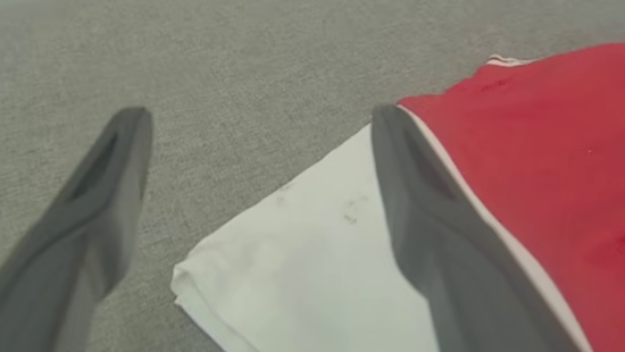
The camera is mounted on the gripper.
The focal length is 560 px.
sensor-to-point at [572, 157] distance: 26cm
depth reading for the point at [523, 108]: 27cm
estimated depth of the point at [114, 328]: 21cm
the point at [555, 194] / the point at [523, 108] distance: 5cm
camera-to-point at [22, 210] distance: 23cm
